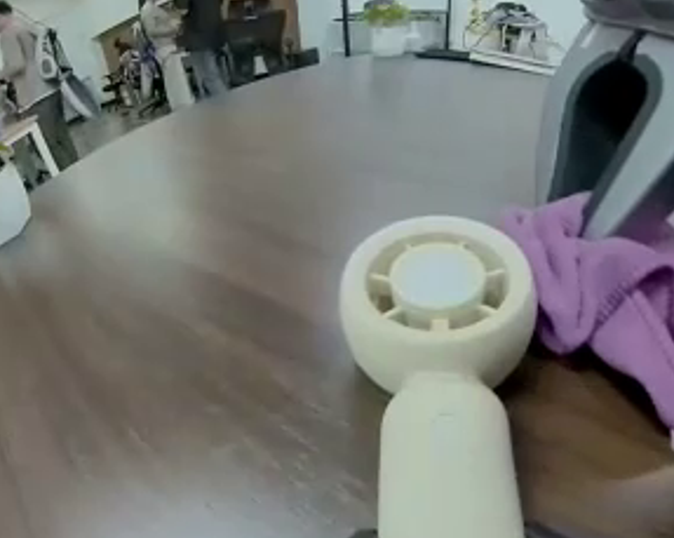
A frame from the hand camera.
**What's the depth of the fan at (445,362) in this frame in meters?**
0.100 m

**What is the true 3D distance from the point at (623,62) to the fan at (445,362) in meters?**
0.153 m

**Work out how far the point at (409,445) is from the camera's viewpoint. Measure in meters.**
0.088 m

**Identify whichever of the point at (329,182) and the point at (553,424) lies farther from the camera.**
The point at (329,182)

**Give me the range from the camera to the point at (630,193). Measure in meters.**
0.110 m

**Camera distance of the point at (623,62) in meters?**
0.119 m

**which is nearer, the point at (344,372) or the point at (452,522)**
The point at (452,522)

